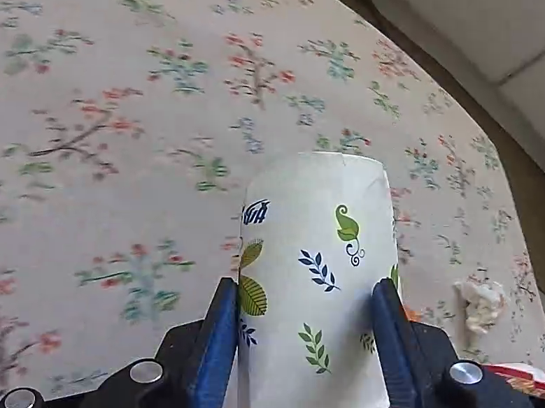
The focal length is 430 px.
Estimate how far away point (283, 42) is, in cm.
30.1
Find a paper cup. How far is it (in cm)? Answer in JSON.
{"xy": [315, 226], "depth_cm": 11.6}
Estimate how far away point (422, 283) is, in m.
0.29
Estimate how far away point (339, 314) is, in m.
0.11
